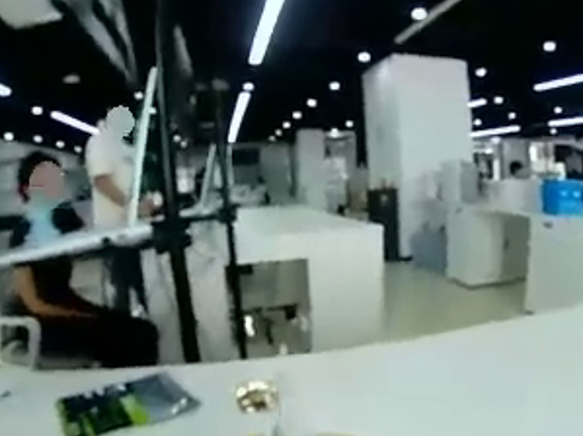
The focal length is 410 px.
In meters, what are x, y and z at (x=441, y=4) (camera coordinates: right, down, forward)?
(1.375, -2.024, 3.254)

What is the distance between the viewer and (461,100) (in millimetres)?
4388

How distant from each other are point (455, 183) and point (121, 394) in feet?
12.083

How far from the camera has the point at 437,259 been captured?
392.3 centimetres

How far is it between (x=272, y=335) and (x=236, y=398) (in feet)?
5.896

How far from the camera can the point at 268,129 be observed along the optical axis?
519.1 cm

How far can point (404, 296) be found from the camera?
3157 mm

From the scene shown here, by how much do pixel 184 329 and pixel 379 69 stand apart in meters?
4.516

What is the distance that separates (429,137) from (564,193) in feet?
7.291

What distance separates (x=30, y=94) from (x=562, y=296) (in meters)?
6.229

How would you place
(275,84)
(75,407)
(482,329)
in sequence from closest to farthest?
(75,407)
(482,329)
(275,84)

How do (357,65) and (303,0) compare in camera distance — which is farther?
(357,65)

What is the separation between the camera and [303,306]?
2.080m

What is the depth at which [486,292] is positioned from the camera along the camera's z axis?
10.055ft

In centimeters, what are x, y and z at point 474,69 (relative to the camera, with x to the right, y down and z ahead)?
(245.0, -207.0, 487.7)

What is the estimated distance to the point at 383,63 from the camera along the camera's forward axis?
14.723 ft

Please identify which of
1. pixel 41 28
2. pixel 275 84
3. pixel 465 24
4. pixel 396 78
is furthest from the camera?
pixel 275 84

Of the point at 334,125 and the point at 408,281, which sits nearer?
the point at 408,281

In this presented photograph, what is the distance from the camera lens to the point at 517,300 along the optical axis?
110.56 inches

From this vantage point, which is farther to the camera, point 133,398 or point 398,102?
point 398,102

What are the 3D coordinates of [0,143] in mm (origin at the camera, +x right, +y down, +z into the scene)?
(-4352, -1246, 4950)

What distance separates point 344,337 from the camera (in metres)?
1.990

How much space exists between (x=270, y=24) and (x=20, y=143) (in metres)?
4.445
